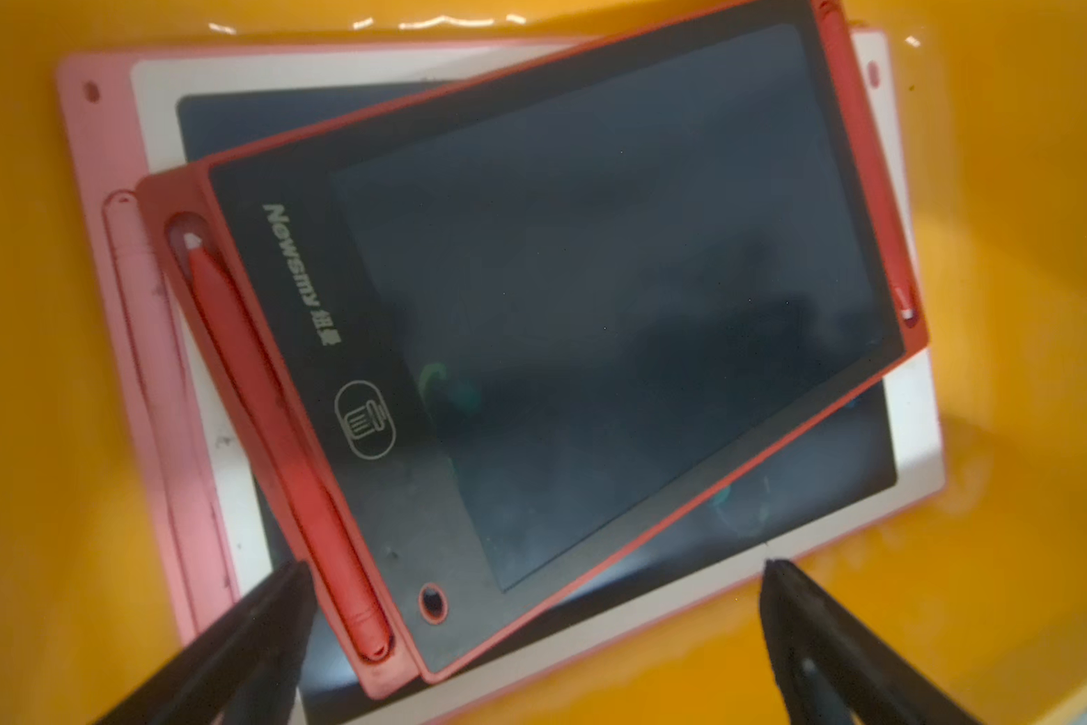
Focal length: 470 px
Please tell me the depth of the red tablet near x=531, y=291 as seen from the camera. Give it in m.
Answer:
~0.138 m
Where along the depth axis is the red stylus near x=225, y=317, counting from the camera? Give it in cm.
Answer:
~11.7 cm
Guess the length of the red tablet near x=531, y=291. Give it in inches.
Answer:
~9.3 in
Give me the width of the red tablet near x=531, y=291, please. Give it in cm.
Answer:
~14.1 cm
